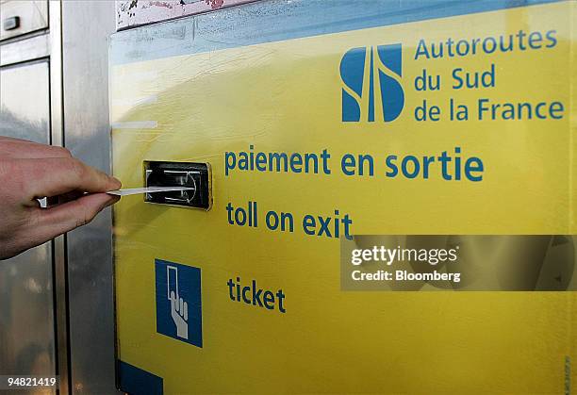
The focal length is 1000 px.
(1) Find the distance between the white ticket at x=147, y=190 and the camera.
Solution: About 86.7 centimetres.
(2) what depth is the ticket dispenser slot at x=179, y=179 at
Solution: About 90.8 centimetres.
